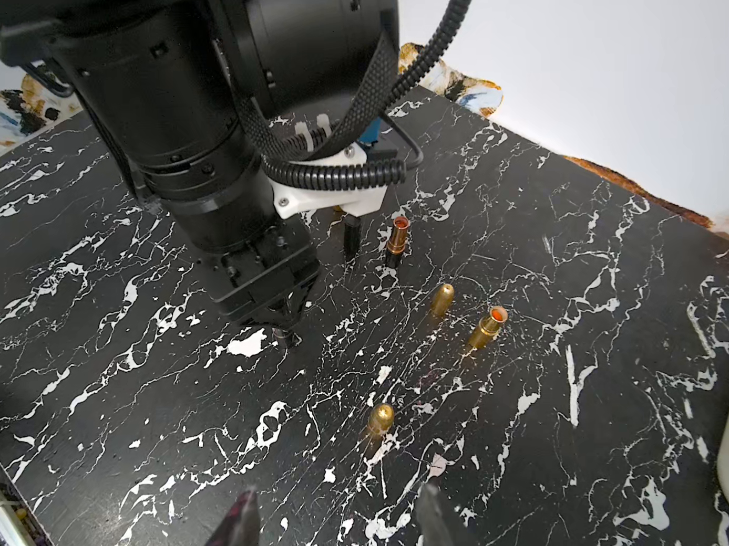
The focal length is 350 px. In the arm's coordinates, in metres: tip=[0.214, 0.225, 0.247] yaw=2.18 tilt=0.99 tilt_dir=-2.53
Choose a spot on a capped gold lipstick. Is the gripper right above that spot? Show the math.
Capped gold lipstick: at (381, 418)
Where the gripper would land: (342, 519)
Error right in the image ≈ 0.030 m
Error up in the image ≈ 0.063 m
Image right, in the arm's axes = (cos(yaw), sin(yaw)) = (cos(2.18), sin(2.18)) = (-0.572, 0.820)
Image up, in the arm's axes = (-sin(yaw), cos(yaw)) = (-0.820, -0.572)
Move = error right × image right + error up × image up = 0.030 × (-0.572, 0.820) + 0.063 × (-0.820, -0.572) = (-0.069, -0.011) m
New position = tip + move = (0.214, 0.225) + (-0.069, -0.011) = (0.145, 0.214) m
Distance to move = √((-0.069)² + (-0.011)²) = 0.070 m
Lined up (within 0.02 m)? 0.070 ≥ 0.02, so no
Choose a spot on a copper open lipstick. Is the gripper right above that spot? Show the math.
Copper open lipstick: at (398, 235)
Where the gripper would land: (342, 519)
Error right in the image ≈ 0.056 m
Error up in the image ≈ 0.244 m
Image right, in the arm's axes = (cos(yaw), sin(yaw)) = (cos(2.18), sin(2.18)) = (-0.572, 0.820)
Image up, in the arm's axes = (-sin(yaw), cos(yaw)) = (-0.820, -0.572)
Move = error right × image right + error up × image up = 0.056 × (-0.572, 0.820) + 0.244 × (-0.820, -0.572) = (-0.232, -0.094) m
New position = tip + move = (0.214, 0.225) + (-0.232, -0.094) = (-0.018, 0.131) m
Distance to move = √((-0.232)² + (-0.094)²) = 0.250 m
Lined up (within 0.02 m)? 0.250 ≥ 0.02, so no
